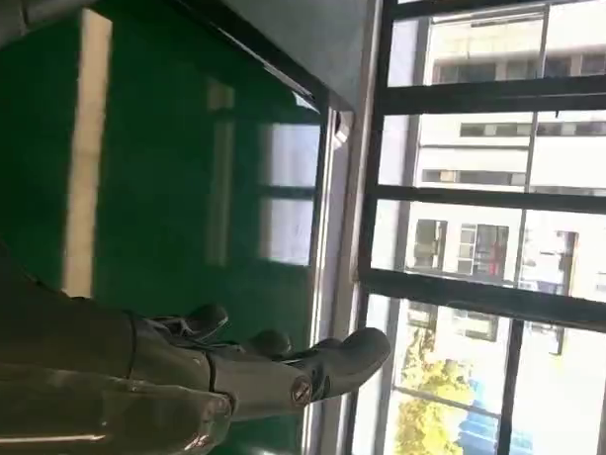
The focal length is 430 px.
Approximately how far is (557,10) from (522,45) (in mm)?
146

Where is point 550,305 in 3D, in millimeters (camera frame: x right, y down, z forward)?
(845, 267, 1521)

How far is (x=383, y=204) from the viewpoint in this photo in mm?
1823

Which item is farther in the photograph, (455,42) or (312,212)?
(455,42)

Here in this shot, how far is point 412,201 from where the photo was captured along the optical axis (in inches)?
70.28

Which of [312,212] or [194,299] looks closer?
[194,299]

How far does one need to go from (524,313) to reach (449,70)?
3.157 ft

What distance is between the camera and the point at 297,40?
411 millimetres

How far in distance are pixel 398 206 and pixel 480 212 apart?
0.31m

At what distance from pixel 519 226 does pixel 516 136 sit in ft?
1.09

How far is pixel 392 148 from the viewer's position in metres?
1.81

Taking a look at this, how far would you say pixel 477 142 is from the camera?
1.69 meters

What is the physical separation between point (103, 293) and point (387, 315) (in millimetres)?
1635

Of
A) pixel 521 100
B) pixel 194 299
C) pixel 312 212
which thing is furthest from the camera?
pixel 521 100

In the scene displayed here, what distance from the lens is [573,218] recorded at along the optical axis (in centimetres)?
155.3

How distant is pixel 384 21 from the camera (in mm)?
1763

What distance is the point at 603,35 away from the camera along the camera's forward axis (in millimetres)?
1516

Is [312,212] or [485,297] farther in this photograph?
[485,297]

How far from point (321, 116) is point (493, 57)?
137.0 cm

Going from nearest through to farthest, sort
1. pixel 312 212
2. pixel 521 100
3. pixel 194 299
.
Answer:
pixel 194 299
pixel 312 212
pixel 521 100

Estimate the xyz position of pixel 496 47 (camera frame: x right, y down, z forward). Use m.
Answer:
(0.730, -0.680, 1.665)

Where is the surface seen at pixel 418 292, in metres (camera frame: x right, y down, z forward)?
(0.444, 0.251, 1.688)

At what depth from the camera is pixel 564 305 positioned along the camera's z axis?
1509 mm
